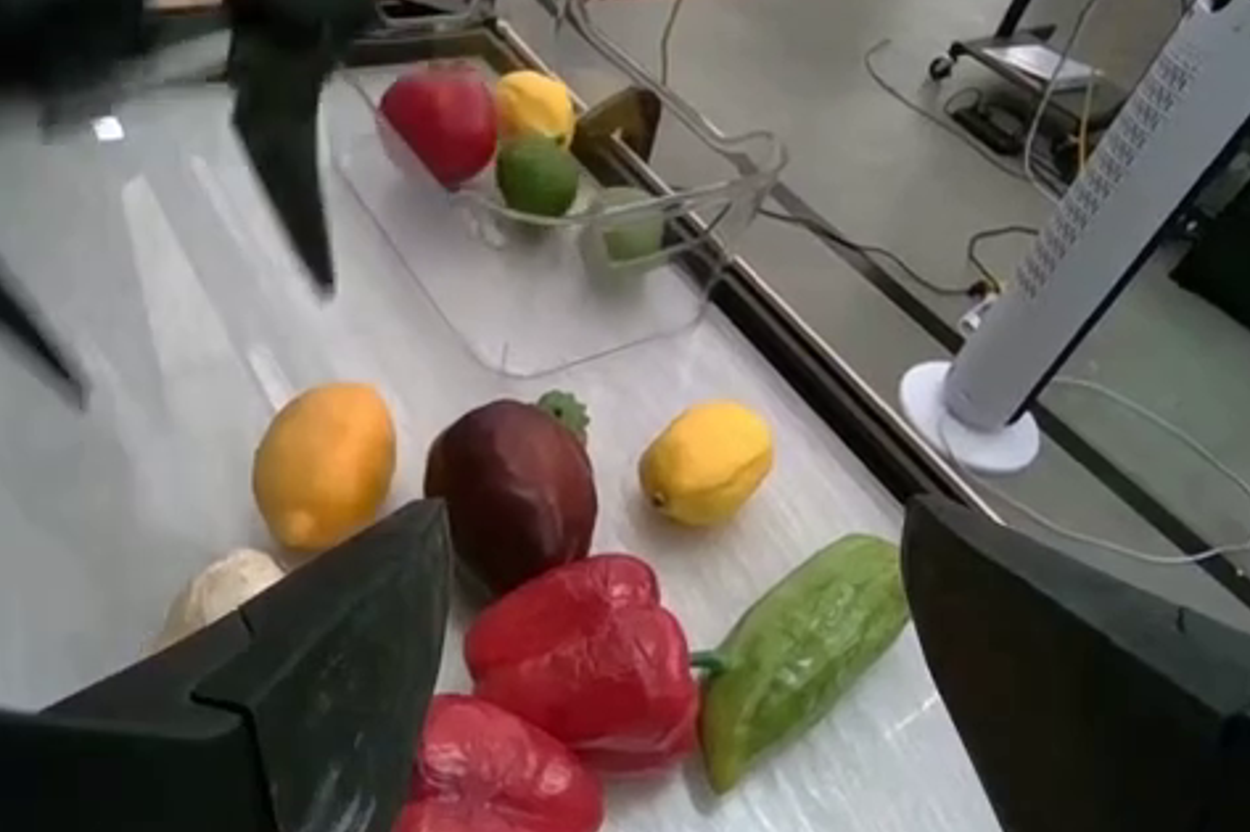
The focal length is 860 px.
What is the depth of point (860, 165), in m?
2.665
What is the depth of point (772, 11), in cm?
344.7
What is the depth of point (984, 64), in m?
3.134
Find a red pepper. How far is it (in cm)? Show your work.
Location: (577, 643)
Opposite edges: (552, 572), (612, 768)
Apparent size = sqrt((612 - 552)**2 + (768 - 572)**2) = 205 px
True size ~ 6.9 cm
Depth = focal length * true size / apparent size = 860 * 6.9 / 205 = 28.9 cm
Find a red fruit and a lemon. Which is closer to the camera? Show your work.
Red fruit: pixel (437, 101), depth ~ 49.3 cm
Lemon: pixel (706, 463), depth ~ 37.6 cm
Compare the depths: 37.6 < 49.3
Closer: lemon
